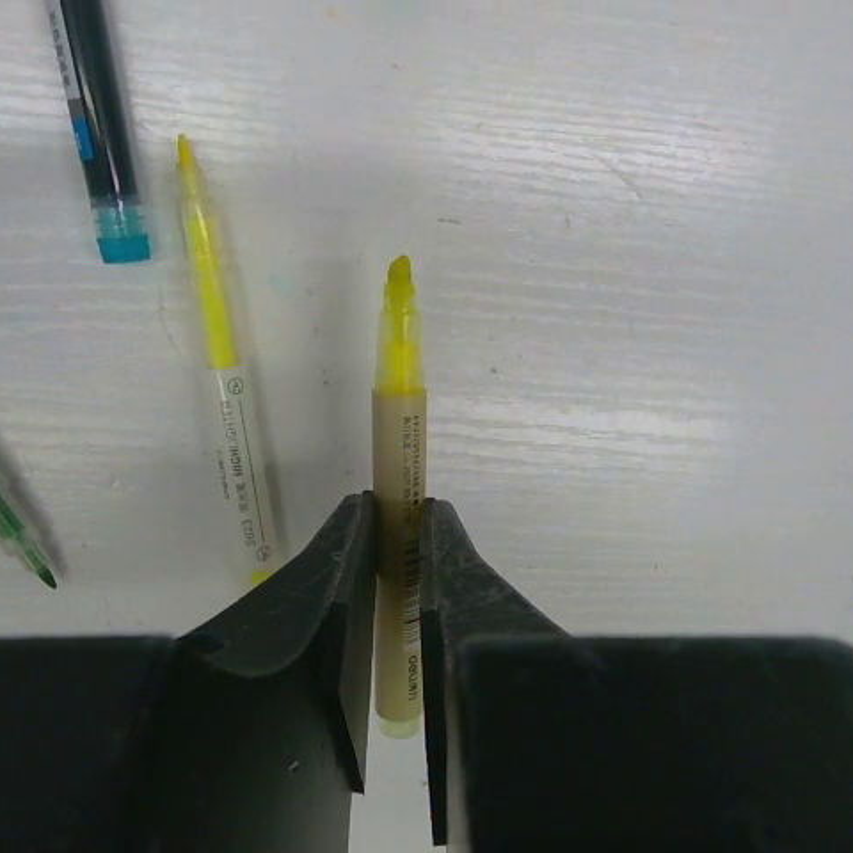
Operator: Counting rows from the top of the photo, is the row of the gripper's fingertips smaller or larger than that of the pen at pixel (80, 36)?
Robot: larger
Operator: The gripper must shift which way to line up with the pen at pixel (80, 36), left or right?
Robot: left
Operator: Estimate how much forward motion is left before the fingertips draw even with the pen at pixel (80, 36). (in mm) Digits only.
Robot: 52
